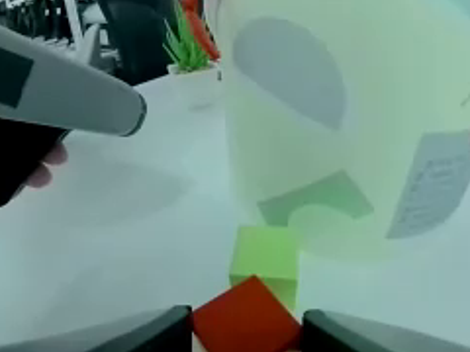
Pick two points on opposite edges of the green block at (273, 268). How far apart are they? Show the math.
Physical size ≈ 2.8 cm
Edges: (232, 268), (296, 268)
Size in pixels = 296 - 232 = 64 px
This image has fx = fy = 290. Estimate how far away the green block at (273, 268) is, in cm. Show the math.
Depth = focal length × physical size / size in pixels = 290 × 2.8 / 64 = 12.7 cm
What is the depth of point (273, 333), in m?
0.104
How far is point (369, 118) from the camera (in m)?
0.111
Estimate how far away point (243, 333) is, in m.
0.104
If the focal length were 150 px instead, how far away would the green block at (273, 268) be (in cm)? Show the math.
Depth = focal length × physical size / size in pixels = 150 × 2.8 / 64 = 6.6 cm
